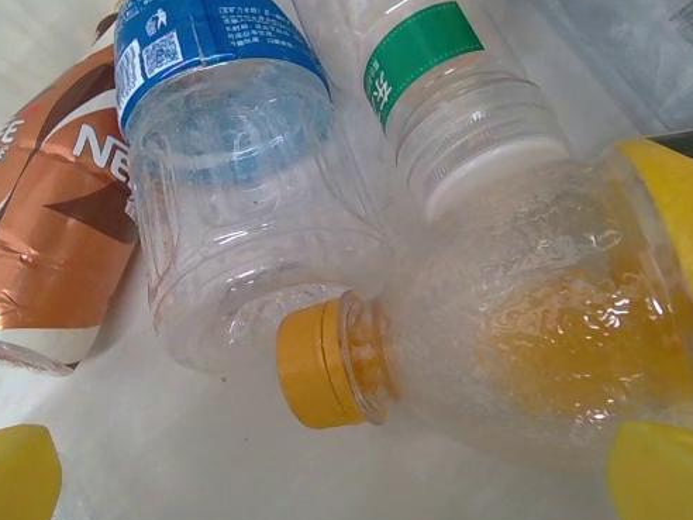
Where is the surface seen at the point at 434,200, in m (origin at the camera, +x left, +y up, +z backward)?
(-0.020, 0.014, -0.130)

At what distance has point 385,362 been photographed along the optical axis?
116 mm

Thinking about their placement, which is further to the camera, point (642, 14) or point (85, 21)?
point (85, 21)

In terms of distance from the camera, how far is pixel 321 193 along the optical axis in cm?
15.7

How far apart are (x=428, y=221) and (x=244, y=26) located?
83mm

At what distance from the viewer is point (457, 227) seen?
0.123 m

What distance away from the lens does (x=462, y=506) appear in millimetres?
145

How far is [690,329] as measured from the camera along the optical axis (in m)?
0.086

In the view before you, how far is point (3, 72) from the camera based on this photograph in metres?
0.208

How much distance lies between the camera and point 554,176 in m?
0.118

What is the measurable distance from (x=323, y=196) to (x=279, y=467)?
0.081 m

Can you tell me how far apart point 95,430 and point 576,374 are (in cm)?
16.8

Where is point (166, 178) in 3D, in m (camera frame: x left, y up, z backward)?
(0.050, 0.023, -0.151)

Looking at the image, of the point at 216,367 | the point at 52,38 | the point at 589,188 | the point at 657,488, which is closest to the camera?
the point at 657,488

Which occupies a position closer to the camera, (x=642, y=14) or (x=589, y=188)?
(x=589, y=188)

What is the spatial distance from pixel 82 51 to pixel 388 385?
199 mm

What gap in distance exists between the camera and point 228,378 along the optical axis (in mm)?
182

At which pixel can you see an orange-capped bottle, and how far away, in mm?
(533, 331), 97 mm
